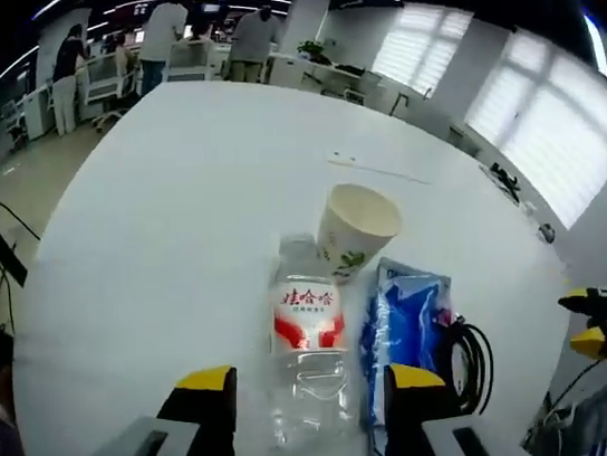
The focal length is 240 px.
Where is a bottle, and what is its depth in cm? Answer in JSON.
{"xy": [314, 406], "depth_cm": 16.0}
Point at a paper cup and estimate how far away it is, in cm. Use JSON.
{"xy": [360, 220], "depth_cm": 18.5}
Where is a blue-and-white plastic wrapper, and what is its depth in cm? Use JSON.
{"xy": [410, 304], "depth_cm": 21.4}
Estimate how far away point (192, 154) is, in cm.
30.8
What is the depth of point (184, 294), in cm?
18.7
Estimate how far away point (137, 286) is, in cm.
17.4
